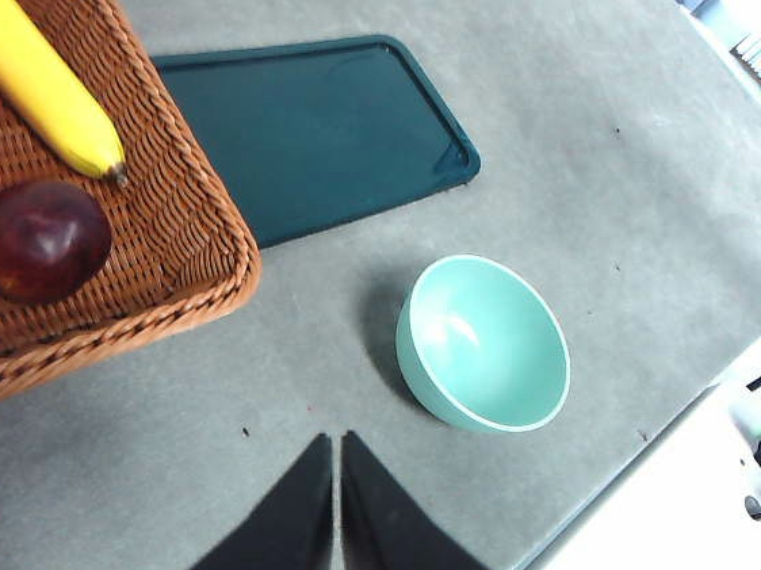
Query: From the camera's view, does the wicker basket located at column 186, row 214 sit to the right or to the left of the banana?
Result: right
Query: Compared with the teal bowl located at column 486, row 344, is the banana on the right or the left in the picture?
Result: left
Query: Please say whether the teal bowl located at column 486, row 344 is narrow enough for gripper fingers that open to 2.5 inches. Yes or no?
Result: no
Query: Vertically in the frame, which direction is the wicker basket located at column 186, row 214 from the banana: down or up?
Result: down
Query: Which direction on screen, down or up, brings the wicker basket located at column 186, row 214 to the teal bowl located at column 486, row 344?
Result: down
